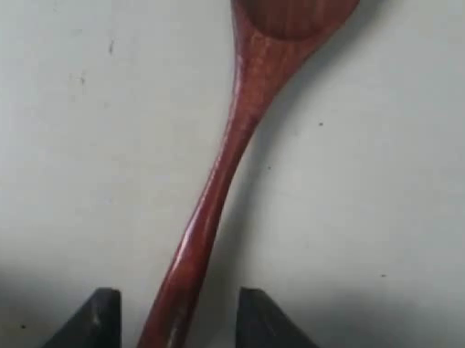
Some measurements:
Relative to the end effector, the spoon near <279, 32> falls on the right.
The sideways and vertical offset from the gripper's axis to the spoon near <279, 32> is 3 centimetres to the right and 7 centimetres up.
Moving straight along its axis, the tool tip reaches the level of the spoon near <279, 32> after 4 centimetres.
